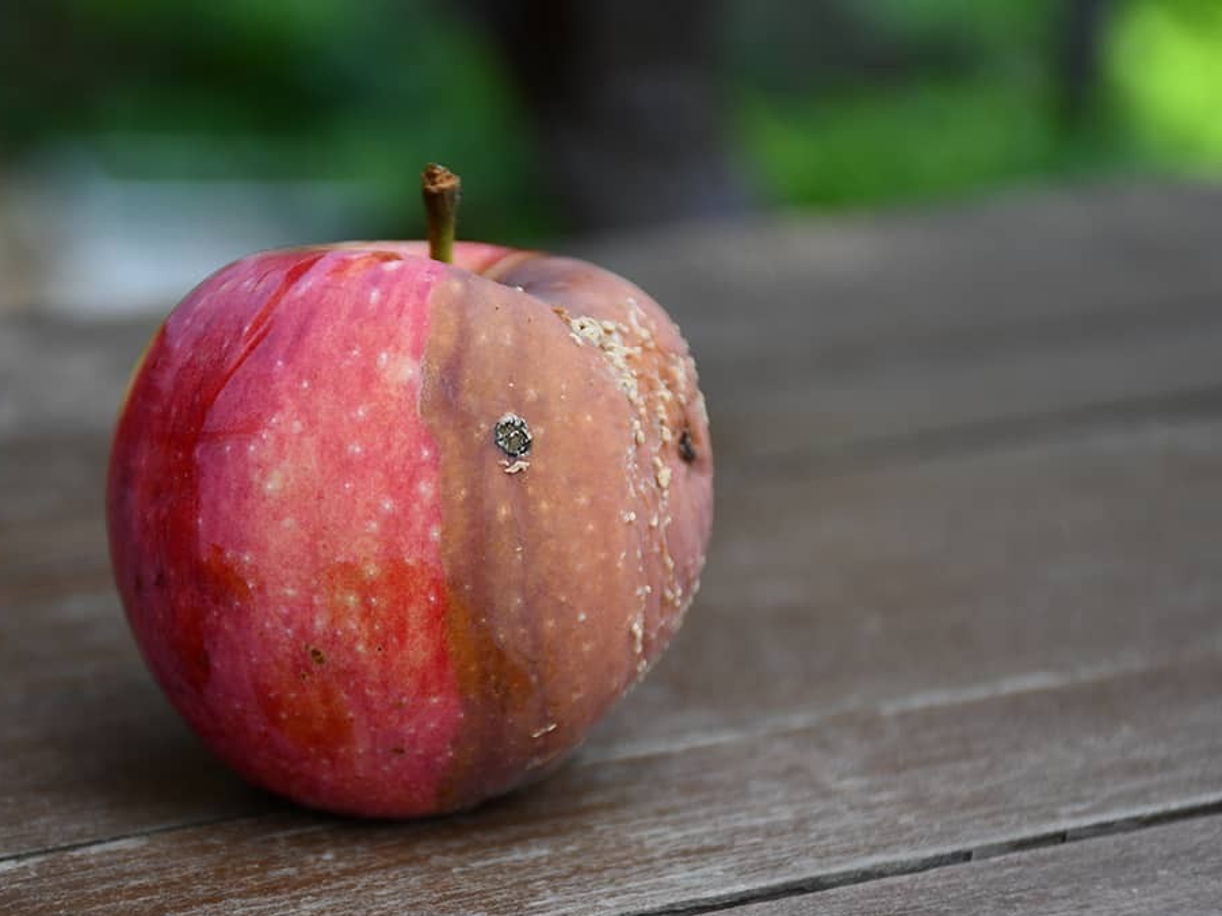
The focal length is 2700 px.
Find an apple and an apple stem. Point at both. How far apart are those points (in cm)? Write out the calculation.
Apple: pixel (409, 514), depth ~ 31.6 cm
Apple stem: pixel (440, 210), depth ~ 33.5 cm
Offset across the image ~ 3.8 cm
Depth offset = 33.5 - 31.6 = 1.9 cm
Straight-line distance = sqrt(offset across the image**2 + depth offset**2) = sqrt(3.8**2 + 1.9**2) = 4.2 cm
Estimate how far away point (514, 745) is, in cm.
32.9
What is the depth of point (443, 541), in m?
0.317
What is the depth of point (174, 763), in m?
0.357
